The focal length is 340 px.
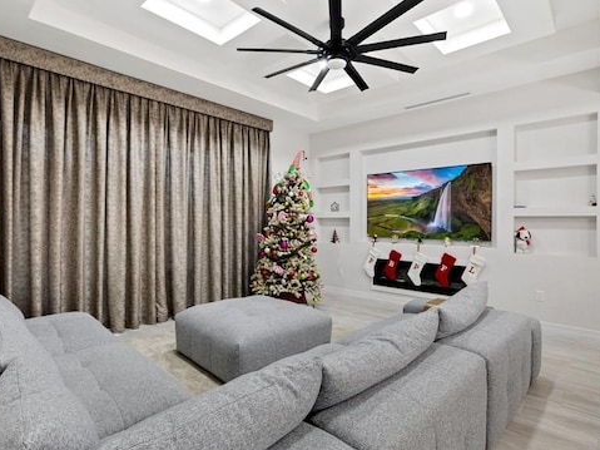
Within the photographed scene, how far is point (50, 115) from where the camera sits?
3135 millimetres

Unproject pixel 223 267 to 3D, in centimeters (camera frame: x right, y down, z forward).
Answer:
(-104, 58, 460)

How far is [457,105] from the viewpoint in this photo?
14.6 feet

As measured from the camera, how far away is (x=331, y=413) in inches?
45.5

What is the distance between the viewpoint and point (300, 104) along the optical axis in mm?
4927

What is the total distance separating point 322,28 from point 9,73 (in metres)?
2.76

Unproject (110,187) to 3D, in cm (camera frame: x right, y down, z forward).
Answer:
(-196, -39, 347)

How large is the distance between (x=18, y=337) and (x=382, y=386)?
1.52 m

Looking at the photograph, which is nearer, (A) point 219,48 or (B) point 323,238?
(A) point 219,48

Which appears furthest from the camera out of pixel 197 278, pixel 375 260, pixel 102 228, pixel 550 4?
pixel 375 260

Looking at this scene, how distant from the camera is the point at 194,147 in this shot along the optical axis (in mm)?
4235

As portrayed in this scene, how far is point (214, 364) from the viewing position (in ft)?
8.09

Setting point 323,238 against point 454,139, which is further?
point 323,238

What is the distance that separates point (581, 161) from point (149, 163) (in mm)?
4605

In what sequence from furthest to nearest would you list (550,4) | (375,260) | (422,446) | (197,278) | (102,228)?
(375,260) > (197,278) > (102,228) > (550,4) > (422,446)

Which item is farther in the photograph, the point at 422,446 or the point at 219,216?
the point at 219,216

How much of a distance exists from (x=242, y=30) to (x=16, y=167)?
2338 mm

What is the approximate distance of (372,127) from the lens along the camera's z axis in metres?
5.24

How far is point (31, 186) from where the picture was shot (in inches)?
117

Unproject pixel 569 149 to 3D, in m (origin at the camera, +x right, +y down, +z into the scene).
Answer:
(2.90, -0.81, 3.83)

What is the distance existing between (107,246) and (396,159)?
3943mm

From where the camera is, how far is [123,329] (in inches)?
137

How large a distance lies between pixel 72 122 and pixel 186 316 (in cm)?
223
